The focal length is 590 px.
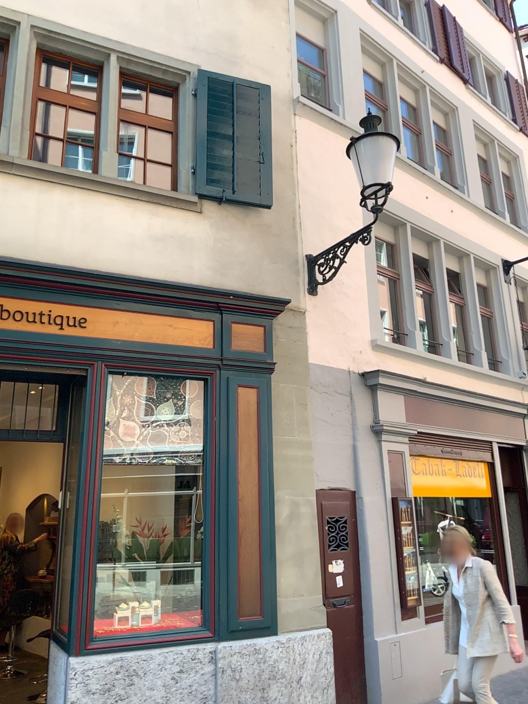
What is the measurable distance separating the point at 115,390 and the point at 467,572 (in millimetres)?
3085

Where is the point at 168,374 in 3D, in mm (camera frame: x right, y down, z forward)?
(-812, 200, 4902)

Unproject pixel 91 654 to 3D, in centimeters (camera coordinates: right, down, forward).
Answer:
(-121, 211, 407)

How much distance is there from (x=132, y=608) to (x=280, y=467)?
63.4 inches

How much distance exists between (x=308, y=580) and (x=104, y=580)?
5.40ft

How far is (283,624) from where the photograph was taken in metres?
4.66

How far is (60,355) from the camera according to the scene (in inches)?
177

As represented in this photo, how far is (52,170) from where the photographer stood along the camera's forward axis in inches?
191

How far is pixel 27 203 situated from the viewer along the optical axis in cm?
470

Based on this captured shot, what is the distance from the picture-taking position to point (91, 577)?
4207 mm

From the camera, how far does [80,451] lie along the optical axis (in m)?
4.45

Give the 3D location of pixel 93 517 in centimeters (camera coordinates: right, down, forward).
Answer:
(-127, 123, 434)

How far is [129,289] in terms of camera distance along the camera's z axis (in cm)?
478

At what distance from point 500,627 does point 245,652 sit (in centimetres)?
192

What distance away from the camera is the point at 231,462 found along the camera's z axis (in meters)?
4.82

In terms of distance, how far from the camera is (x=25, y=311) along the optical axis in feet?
14.6

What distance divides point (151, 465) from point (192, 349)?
3.33 ft
